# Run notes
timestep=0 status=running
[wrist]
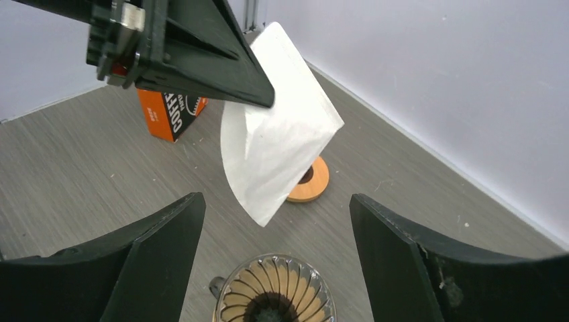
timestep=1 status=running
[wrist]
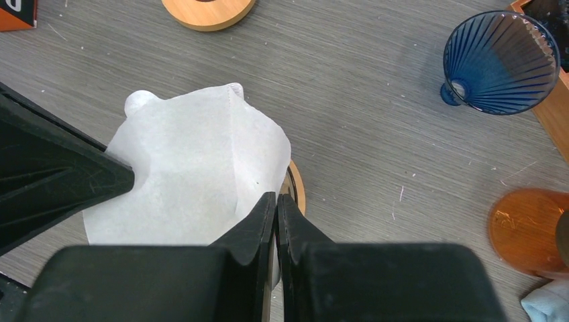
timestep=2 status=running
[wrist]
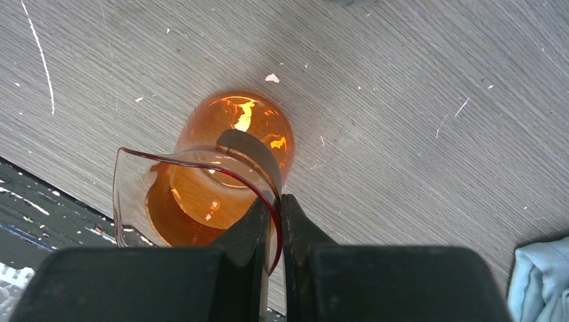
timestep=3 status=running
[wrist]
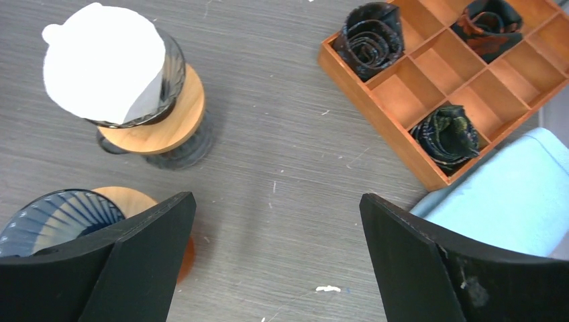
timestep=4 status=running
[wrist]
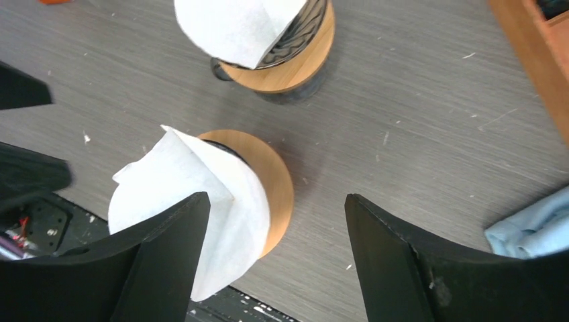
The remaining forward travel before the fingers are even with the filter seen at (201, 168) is 25 millimeters.
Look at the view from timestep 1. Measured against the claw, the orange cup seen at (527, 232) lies right.
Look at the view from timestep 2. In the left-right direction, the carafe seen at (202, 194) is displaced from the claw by 41 millimeters left.
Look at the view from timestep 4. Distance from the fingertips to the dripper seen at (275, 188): 95 millimeters.
